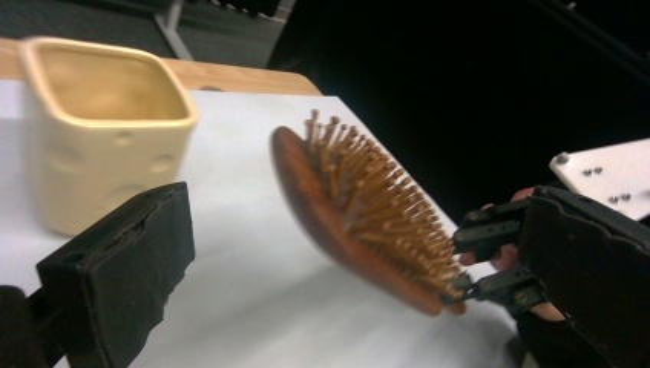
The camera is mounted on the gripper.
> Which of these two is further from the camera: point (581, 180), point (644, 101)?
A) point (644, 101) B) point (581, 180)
A
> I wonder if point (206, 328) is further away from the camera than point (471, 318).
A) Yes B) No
B
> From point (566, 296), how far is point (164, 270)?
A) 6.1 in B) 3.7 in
B
